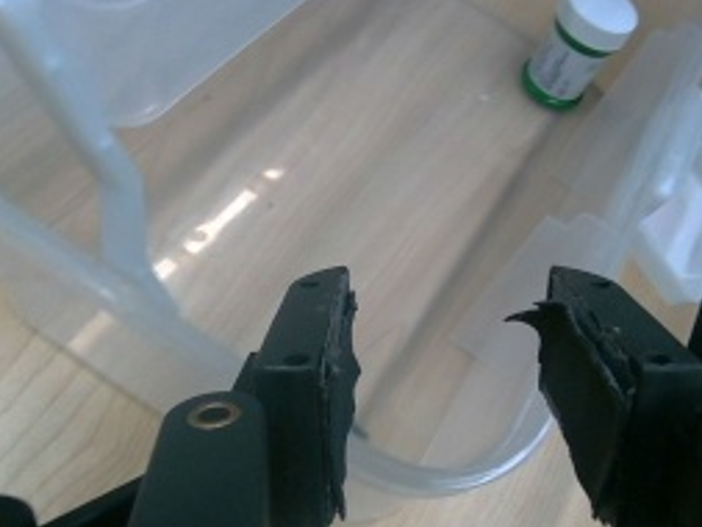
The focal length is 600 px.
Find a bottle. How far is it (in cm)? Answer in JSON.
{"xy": [595, 23], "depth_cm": 29.7}
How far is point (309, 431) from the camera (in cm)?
8.0
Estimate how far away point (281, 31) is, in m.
0.317
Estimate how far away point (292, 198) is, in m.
0.273
